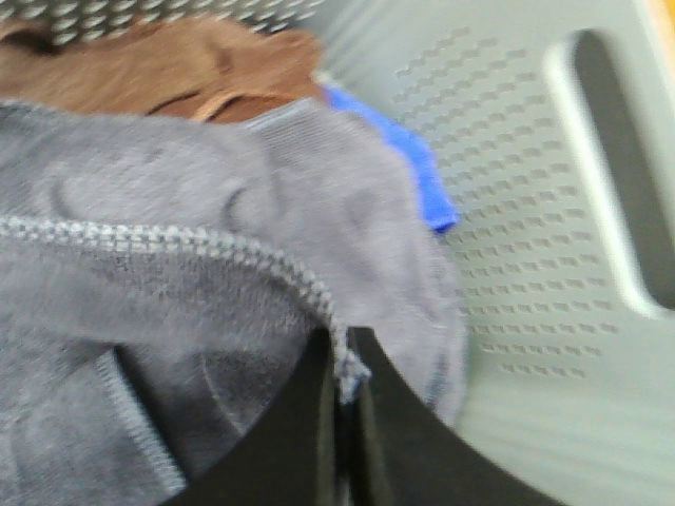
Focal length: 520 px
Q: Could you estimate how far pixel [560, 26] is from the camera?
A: 19.8 centimetres
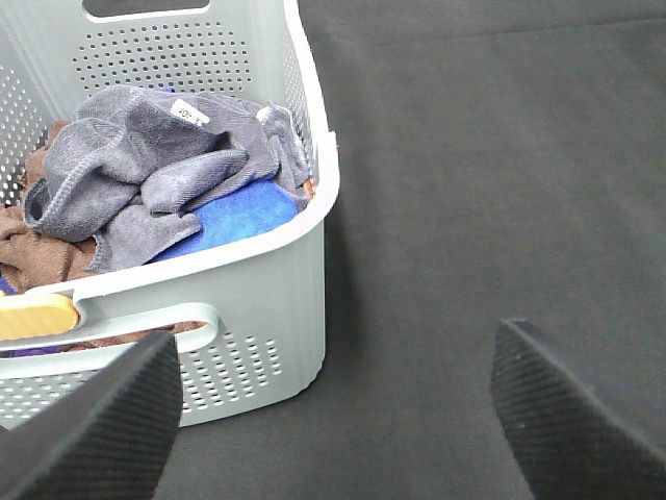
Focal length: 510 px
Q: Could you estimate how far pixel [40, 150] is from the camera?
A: 45.7 centimetres
